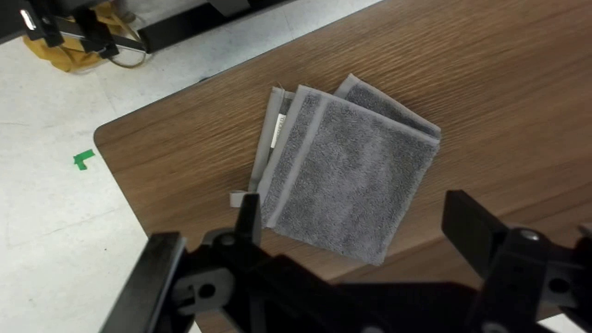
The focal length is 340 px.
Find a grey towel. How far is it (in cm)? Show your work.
Position in the image: (351, 171)
Opposite edges: (305, 242), (381, 91)
Span in the image = sqrt((381 - 305)^2 + (242 - 91)^2) = 169 px
Physical span: about 18.5 cm
Depth = focal length * physical span / span in the image = 340 * 18.5 / 169 = 37.2 cm
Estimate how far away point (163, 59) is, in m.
1.057
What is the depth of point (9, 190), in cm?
120.6
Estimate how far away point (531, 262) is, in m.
0.094
